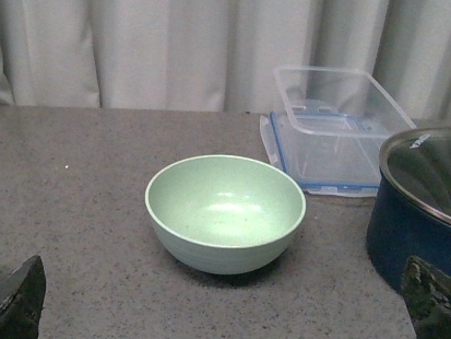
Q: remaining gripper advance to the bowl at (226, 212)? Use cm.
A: 27.1 centimetres
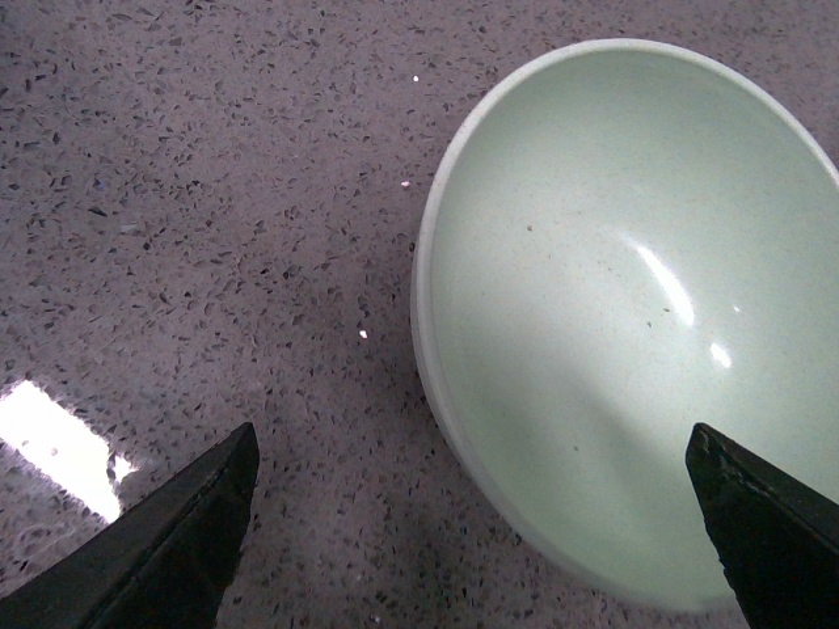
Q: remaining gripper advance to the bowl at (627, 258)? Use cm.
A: 8.4 centimetres
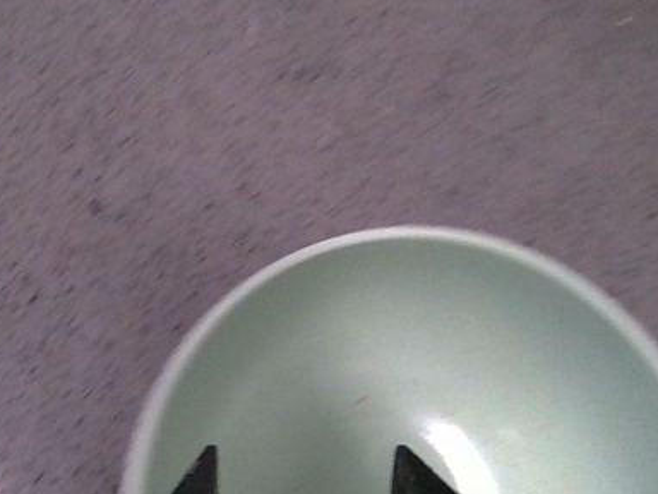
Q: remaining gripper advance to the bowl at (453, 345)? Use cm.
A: 8.9 centimetres
